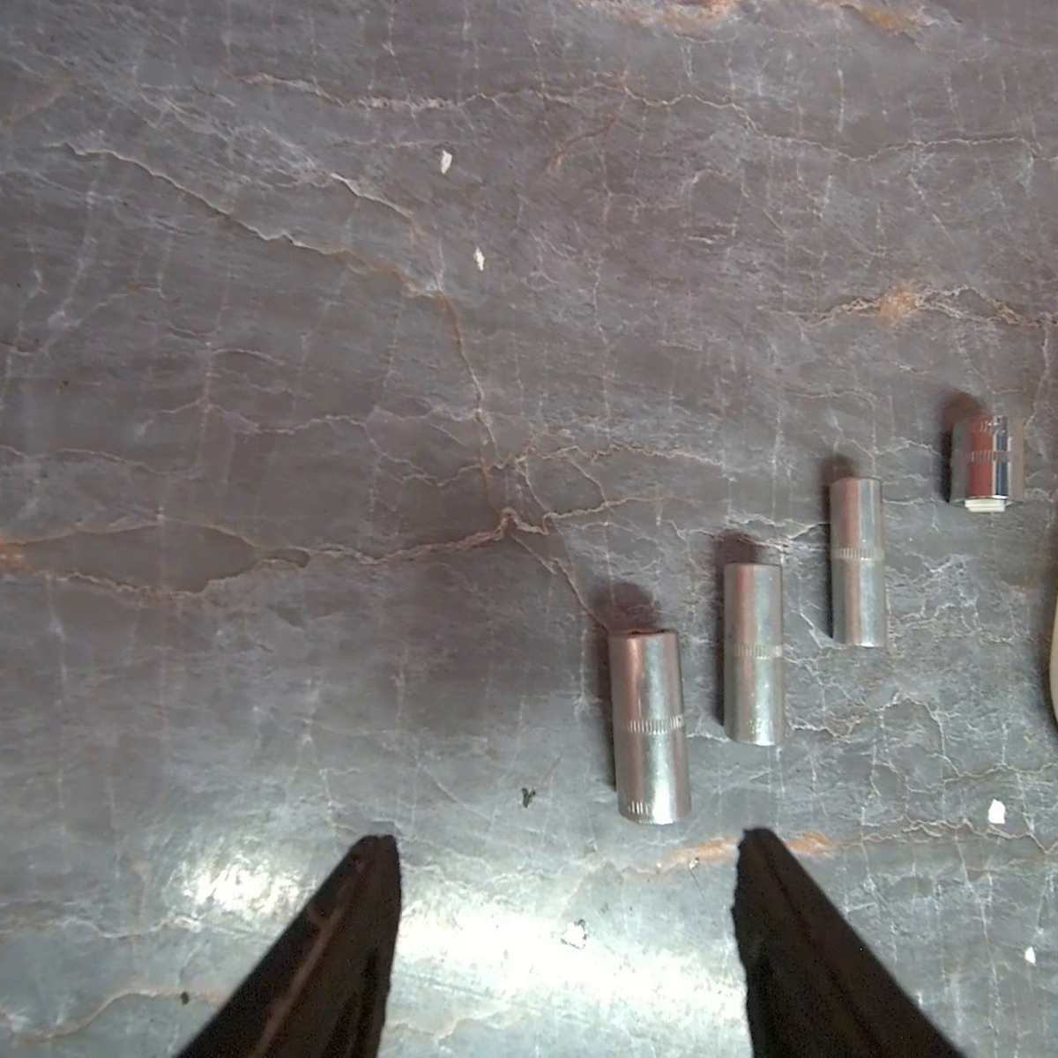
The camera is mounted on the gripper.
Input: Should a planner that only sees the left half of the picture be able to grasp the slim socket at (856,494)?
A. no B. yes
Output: A. no
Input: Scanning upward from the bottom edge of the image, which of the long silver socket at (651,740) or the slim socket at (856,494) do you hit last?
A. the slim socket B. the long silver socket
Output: A. the slim socket
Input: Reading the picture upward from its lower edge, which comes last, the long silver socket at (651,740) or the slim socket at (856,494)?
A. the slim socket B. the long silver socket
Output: A. the slim socket
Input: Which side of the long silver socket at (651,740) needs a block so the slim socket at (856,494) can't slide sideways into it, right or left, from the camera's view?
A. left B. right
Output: B. right
